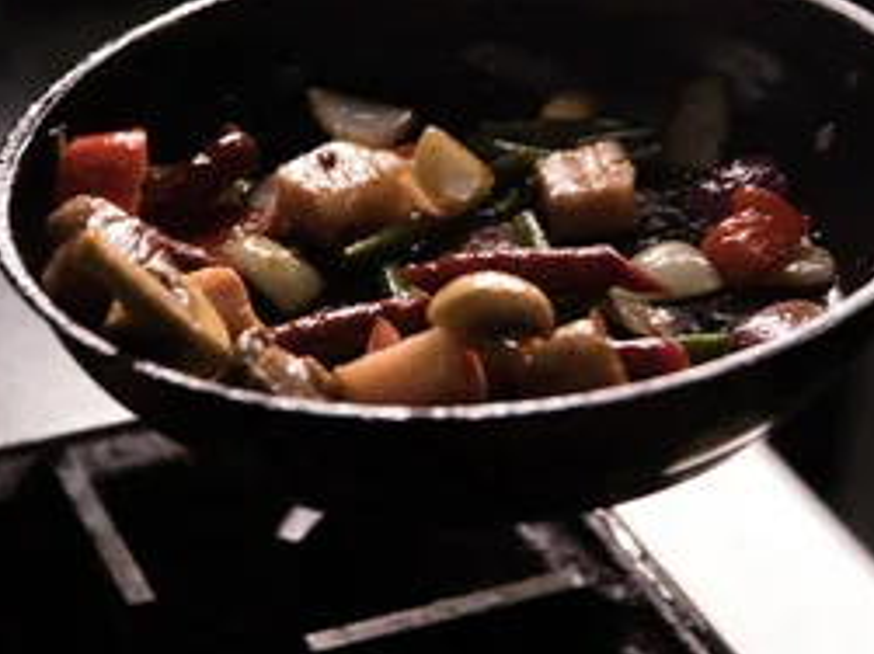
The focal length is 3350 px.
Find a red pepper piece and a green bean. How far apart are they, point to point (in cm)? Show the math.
Red pepper piece: at (541, 269), depth ≈ 91.7 cm
Green bean: at (558, 133), depth ≈ 98.6 cm
Difference in the image plane ≈ 3.9 cm
Depth difference = 98.6 - 91.7 = 6.9 cm
Total distance = sqrt(difference in the image plane^2 + depth difference^2) = sqrt(3.9^2 + 6.9^2) = 7.9 cm
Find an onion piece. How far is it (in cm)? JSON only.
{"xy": [416, 373], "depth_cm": 86.1}
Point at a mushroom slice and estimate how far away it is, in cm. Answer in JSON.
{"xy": [151, 300], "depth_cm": 86.0}
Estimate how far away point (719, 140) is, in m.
0.97
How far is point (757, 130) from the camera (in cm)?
96.9
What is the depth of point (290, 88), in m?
0.97
